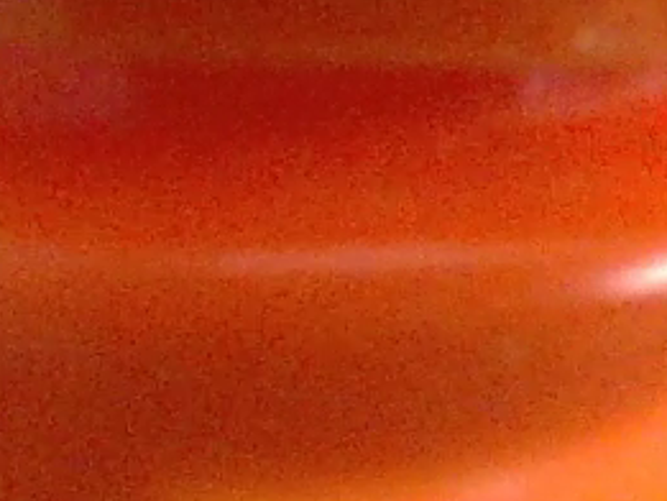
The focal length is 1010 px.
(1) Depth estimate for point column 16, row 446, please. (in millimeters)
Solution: 42 millimeters
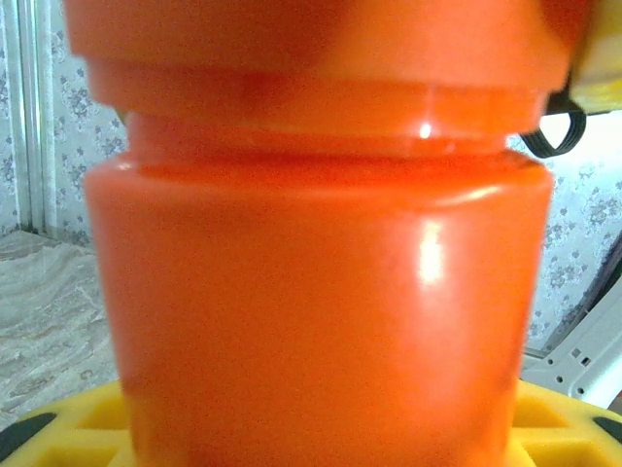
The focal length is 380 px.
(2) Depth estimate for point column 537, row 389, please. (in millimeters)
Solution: 71 millimeters
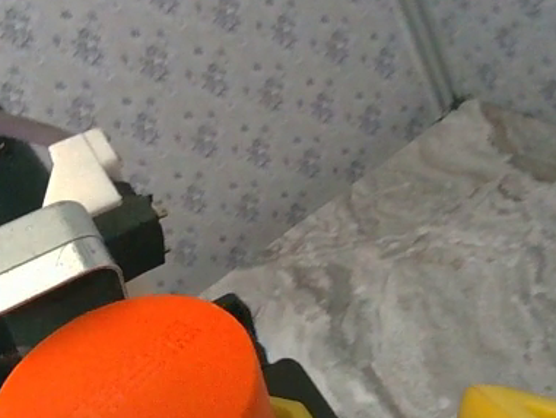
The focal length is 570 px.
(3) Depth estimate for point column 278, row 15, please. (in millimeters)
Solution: 773 millimeters
